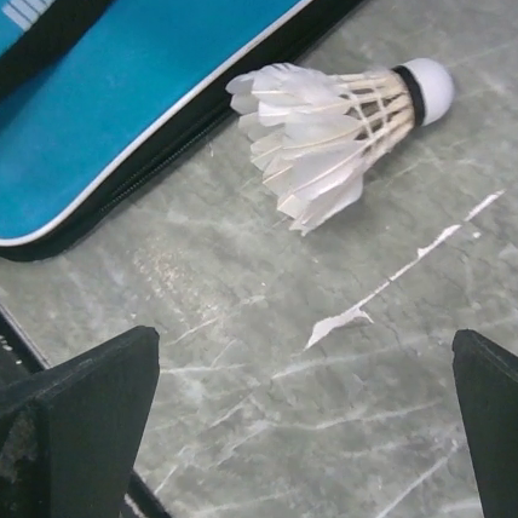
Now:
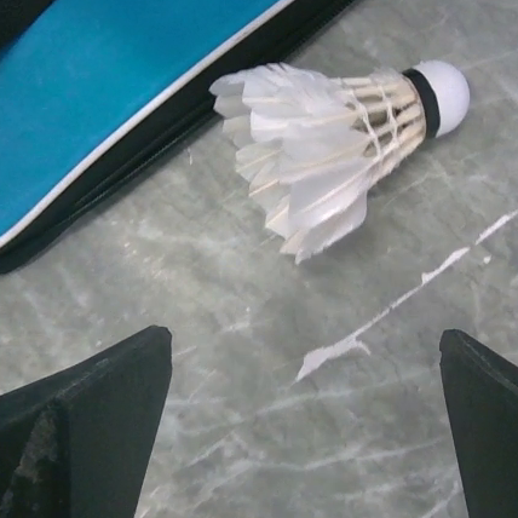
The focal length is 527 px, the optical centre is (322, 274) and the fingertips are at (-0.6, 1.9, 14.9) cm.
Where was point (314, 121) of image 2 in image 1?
[312, 109]
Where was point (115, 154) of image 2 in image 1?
[146, 149]
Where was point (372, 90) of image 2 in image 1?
[363, 83]
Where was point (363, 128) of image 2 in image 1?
[356, 115]
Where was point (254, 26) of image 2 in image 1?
[264, 35]
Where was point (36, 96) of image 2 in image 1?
[81, 101]
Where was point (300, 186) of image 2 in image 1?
[301, 163]
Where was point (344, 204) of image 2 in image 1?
[340, 180]
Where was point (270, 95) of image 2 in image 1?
[275, 88]
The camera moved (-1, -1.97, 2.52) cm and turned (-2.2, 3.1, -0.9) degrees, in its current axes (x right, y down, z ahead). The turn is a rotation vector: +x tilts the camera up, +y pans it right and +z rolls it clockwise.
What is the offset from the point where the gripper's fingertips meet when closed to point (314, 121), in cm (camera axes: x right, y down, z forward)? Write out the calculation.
Match in image 1: (312, 109)
Lens distortion: small
With the camera's turn undone = (312, 109) rotated by (2.2, -3.1, 0.9) degrees = (286, 86)
Parallax in y = 86 - 121 = -35 px
Pixels from centre = 86 - 274 = -188 px
Depth = (focal length * move down - pixels from centre * move ahead) / parallax = (527 * (-1.97) - (-188) * 2.52) / (-35) = (-1038.19 - (-473.76)) / (-35) = -564.43 / (-35) = 16.1 cm
Right of the camera = (x - centre x) * depth / focal length = (314 - 322) * 16.1 / 527 = -0.2 cm
Down from the camera = (y - centre y) * depth / focal length = (121 - 274) * 16.1 / 527 = -4.7 cm
Offset = (right, down, depth) - fingertips = (-0.2, -4.7, 16.1) - (-0.6, 1.9, 14.9) = (0.4, -6.6, 1.2) cm
If I closed now, would that point be between the fingertips? no
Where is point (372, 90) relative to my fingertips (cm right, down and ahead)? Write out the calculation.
Match in image 1: (363, 83)
Lens distortion: small
With the camera's turn undone = (363, 83) rotated by (2.2, -3.1, 0.9) degrees = (338, 61)
Parallax in x = 338 - 372 = -34 px
Pixels from centre = 338 - 322 = 16 px
Depth = (focal length * move right - pixels from centre * move ahead) / parallax = (527 * (-1) - 16 * 2.52) / (-34) = (-527 - 40.32) / (-34) = -567.32 / (-34) = 16.7 cm
Right of the camera = (x - centre x) * depth / focal length = (372 - 322) * 16.7 / 527 = 1.6 cm
Down from the camera = (y - centre y) * depth / focal length = (90 - 274) * 16.7 / 527 = -5.8 cm
Offset = (right, down, depth) - fingertips = (1.6, -5.8, 16.7) - (-0.6, 1.9, 14.9) = (2.2, -7.7, 1.8) cm
If I closed now, would that point be between the fingertips? no
